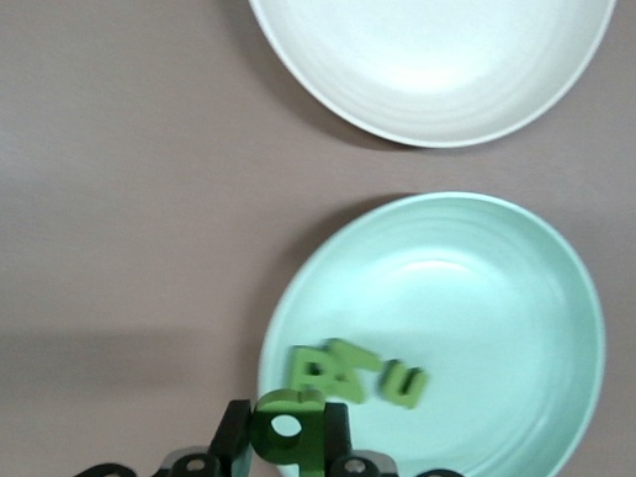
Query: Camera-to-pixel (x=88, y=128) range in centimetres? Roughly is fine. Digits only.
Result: 24
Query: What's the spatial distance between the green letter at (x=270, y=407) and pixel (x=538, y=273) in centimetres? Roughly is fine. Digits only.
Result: 19
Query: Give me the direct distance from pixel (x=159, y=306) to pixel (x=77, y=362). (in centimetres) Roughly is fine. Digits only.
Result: 5
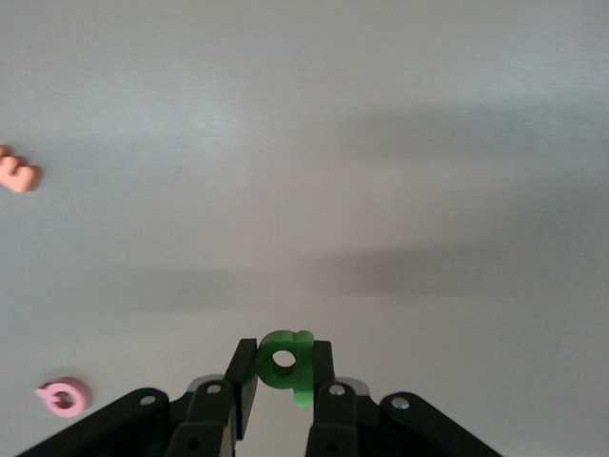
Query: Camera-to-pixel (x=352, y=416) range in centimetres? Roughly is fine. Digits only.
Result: 10
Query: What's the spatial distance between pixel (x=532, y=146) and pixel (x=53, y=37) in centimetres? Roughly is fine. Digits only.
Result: 31
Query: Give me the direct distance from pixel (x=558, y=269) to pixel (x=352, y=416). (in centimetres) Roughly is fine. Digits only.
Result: 22
